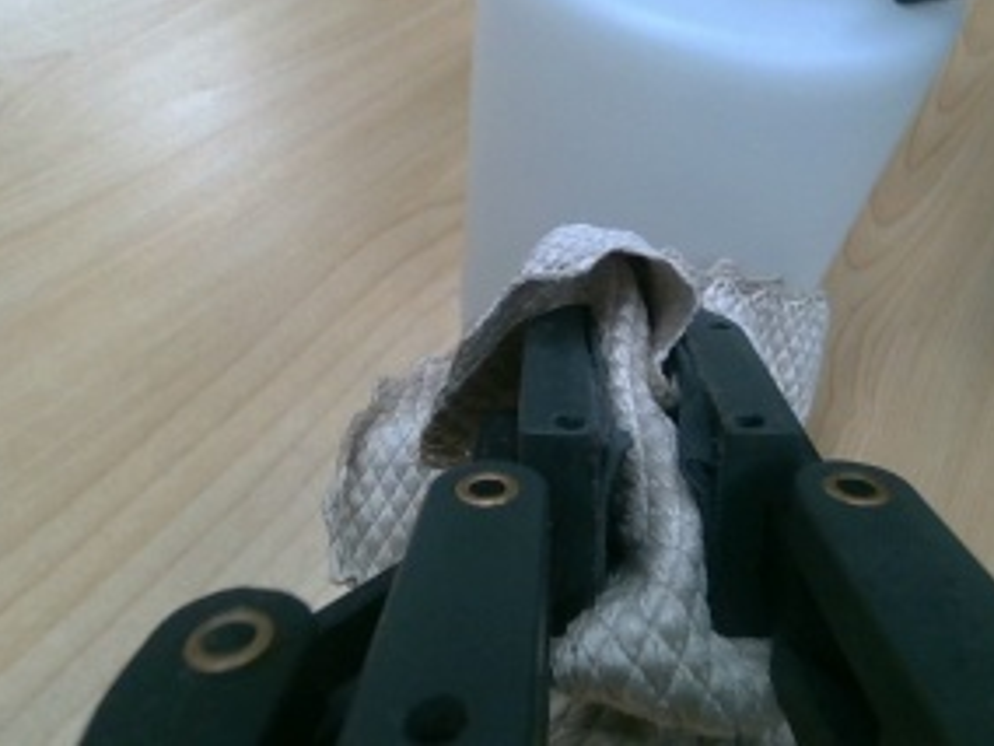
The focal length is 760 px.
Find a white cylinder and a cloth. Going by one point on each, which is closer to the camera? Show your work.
White cylinder: at (705, 64), depth ≈ 10.5 cm
Cloth: at (659, 684), depth ≈ 7.8 cm
Depths: 7.8 < 10.5
Closer: cloth
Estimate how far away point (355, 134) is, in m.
0.267
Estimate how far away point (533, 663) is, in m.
0.053
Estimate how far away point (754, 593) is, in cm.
7.9
